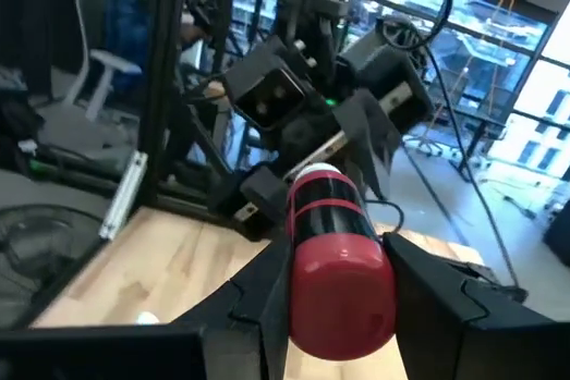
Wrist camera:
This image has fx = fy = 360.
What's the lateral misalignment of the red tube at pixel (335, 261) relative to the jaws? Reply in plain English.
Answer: In the left-right direction, the red tube at pixel (335, 261) is displaced from the claw by 5 millimetres to the left.
